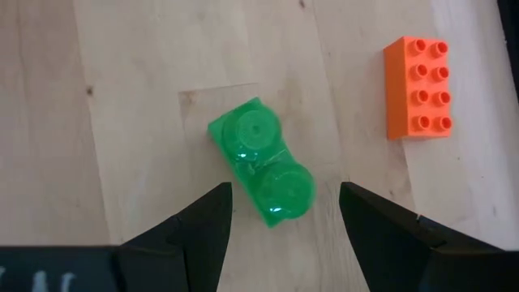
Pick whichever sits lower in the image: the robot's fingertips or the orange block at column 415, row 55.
The robot's fingertips.
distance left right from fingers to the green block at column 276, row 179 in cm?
Left: 0.3 cm.
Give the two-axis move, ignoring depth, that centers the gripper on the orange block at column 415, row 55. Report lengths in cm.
Right: 8.5 cm; up: 5.2 cm.
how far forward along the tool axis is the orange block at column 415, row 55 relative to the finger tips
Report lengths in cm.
7.5 cm.
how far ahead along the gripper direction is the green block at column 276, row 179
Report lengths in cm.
1.1 cm.
